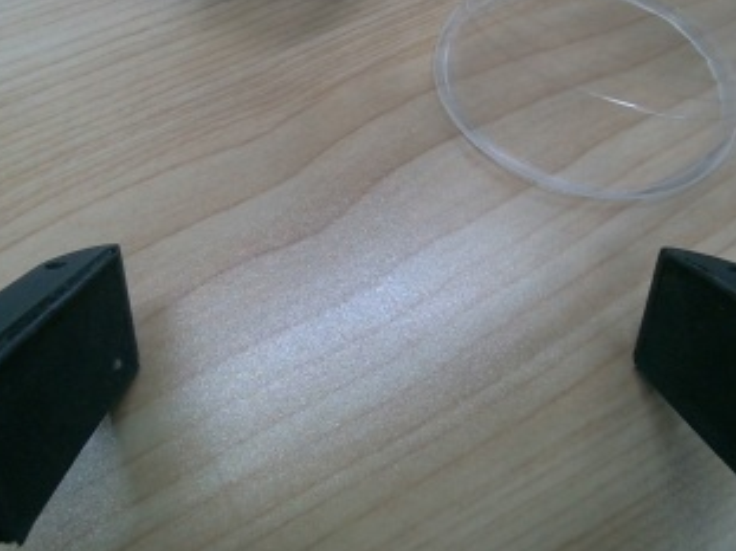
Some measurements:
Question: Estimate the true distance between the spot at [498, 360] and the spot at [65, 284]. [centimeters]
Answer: 7.3 cm

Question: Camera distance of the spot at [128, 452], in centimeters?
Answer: 8.8 cm

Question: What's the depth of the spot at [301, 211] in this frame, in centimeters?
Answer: 10.8 cm

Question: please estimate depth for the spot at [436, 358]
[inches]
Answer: 3.8 in

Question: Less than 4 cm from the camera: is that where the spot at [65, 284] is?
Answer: no

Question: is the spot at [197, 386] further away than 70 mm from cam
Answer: yes

